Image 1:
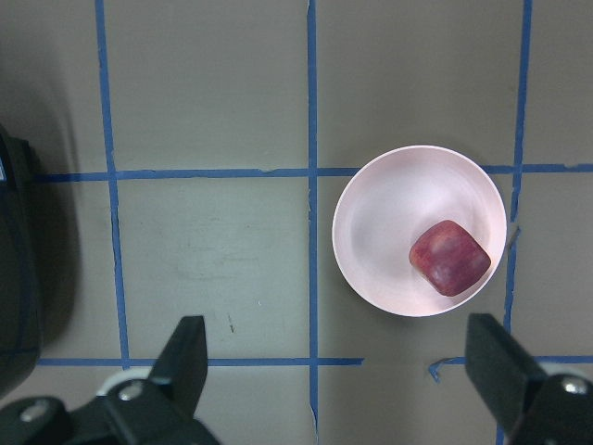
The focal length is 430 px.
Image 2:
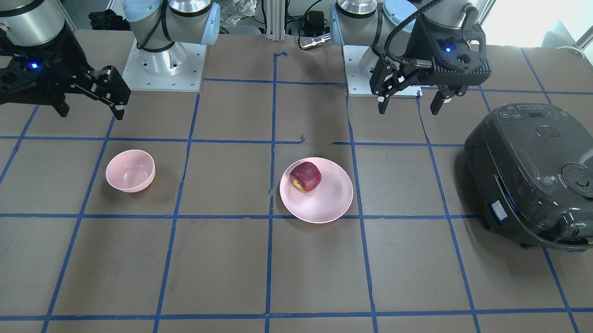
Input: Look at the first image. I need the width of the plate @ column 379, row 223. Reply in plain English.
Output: The span of the plate @ column 379, row 223 from edge to edge is 19.6 cm.
